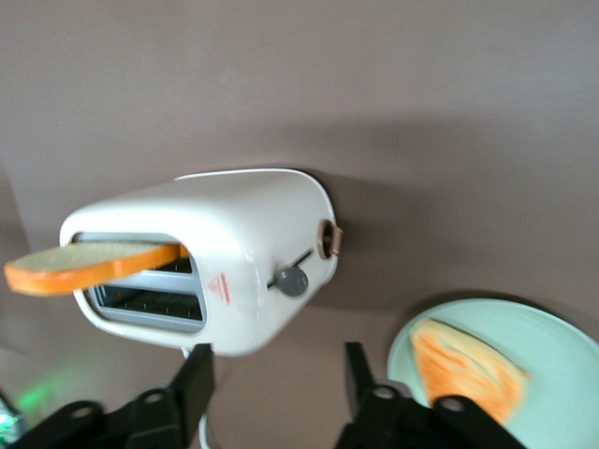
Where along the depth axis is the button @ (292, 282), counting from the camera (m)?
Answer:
Its depth is about 0.262 metres.
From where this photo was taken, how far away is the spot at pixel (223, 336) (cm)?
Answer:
27.6 centimetres.
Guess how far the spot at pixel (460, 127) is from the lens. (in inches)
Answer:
I'd say 12.3 inches.
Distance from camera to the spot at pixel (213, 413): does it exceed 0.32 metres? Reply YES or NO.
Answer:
YES
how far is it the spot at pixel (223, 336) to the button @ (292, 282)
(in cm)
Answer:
It comes to 7.1 centimetres.
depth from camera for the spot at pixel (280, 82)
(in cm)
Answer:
36.9 centimetres, roughly.
